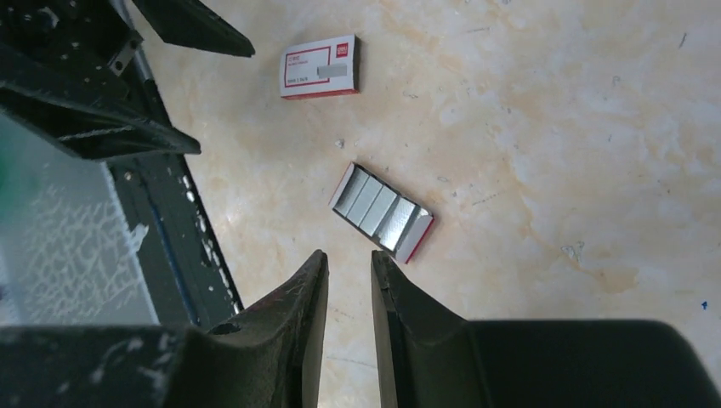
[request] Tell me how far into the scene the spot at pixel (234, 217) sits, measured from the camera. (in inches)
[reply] 13.5 in
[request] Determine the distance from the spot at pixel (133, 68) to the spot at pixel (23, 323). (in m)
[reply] 0.464 m
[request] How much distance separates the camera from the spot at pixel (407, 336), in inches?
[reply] 2.6 in
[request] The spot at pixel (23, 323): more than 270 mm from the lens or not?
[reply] yes
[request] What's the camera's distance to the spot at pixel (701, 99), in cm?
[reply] 17.9 cm
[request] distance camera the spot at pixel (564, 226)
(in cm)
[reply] 21.0 cm
